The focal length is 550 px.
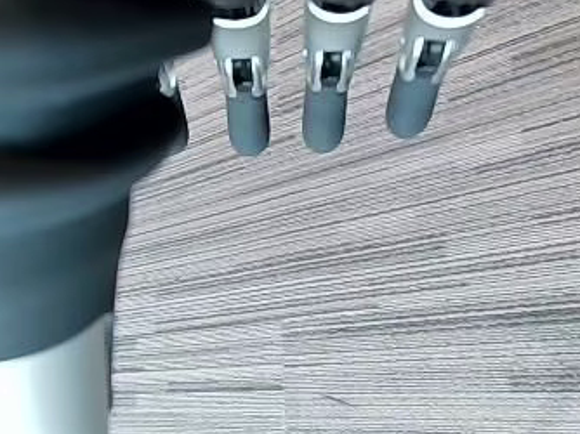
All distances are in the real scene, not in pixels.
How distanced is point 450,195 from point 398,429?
289 millimetres

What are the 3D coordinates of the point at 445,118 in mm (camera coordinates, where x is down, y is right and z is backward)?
(-119, 188, -721)

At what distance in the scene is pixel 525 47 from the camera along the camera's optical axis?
0.689 metres

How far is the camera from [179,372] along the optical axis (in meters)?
0.852

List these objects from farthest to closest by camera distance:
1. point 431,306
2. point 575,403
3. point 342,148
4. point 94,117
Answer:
point 342,148 > point 431,306 > point 575,403 > point 94,117

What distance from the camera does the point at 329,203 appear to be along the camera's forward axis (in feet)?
2.562

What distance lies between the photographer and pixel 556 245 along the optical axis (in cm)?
62.9

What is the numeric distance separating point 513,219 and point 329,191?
9.27 inches

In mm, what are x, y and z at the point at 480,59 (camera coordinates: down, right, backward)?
(-186, 224, -714)

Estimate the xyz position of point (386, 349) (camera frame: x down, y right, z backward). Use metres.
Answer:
(0.167, 0.118, -0.695)

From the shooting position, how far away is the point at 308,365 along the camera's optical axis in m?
0.744

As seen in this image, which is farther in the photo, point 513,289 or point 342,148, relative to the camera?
point 342,148

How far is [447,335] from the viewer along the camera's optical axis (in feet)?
2.175

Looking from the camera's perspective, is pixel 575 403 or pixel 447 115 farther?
pixel 447 115

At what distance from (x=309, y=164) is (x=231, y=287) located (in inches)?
8.65

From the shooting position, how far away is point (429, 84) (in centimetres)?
16.8

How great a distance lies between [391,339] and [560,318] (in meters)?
0.180

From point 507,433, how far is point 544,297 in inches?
5.93

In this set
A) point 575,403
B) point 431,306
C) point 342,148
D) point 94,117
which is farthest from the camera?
point 342,148

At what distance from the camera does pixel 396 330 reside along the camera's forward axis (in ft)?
2.276

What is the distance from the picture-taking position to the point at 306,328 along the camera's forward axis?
757mm

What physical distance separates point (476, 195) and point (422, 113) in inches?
20.88
